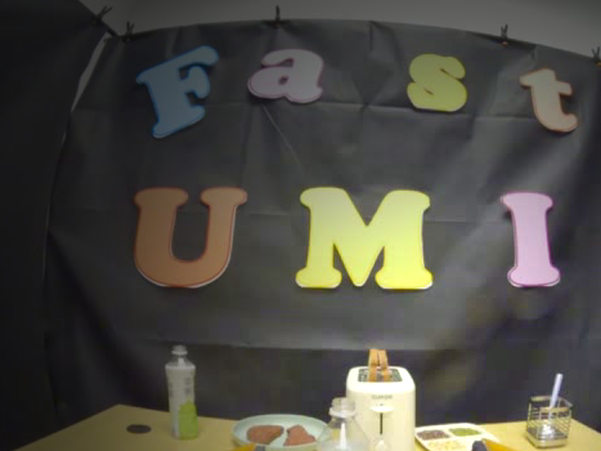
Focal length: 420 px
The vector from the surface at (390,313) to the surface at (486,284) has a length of 26.6 cm.
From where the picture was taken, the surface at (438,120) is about 114.2 cm away.
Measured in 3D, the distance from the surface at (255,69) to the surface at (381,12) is 52.9 cm.
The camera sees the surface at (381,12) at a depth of 130.0 cm.
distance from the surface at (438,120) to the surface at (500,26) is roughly 62.7 cm
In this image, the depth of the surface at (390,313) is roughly 97.6 cm.
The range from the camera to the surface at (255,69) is 123.7 cm.
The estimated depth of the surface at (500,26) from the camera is 126.3 cm.
